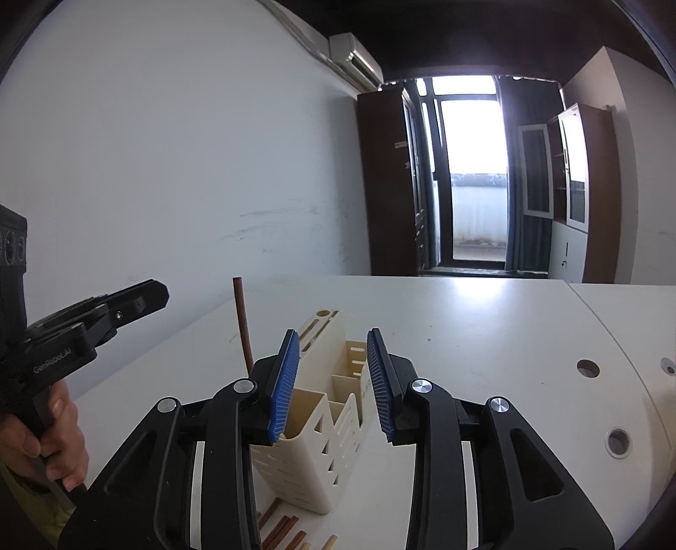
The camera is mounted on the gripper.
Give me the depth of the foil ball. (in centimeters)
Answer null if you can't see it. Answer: null
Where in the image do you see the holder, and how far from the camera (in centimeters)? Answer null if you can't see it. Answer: 321,457, 18.3 centimetres
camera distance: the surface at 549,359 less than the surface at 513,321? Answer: Yes.
